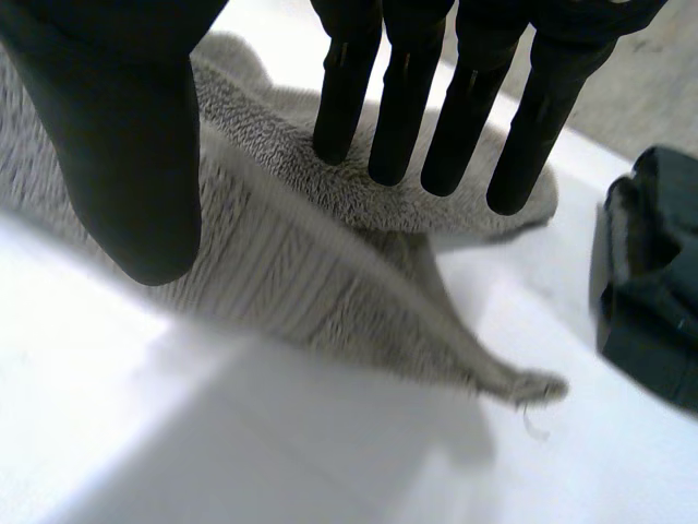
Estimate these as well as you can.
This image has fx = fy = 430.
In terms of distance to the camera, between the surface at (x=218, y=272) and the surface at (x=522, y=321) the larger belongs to the surface at (x=522, y=321).
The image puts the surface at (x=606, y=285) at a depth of 10.1 inches.
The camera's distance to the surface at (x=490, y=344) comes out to 7.3 inches.
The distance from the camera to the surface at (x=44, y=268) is 5.3 inches.
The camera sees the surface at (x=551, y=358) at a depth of 7.6 inches.
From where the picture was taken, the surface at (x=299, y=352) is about 6.0 inches away.
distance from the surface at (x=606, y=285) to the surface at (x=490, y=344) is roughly 4.7 inches
